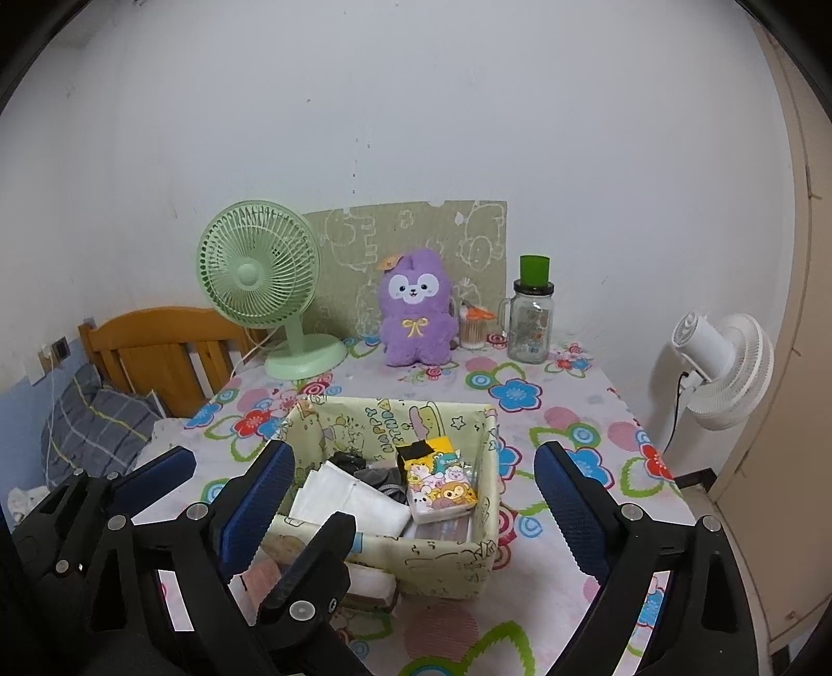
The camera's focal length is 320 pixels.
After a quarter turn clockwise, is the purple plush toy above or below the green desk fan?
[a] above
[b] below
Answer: b
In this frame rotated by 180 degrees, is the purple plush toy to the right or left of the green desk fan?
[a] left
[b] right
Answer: a
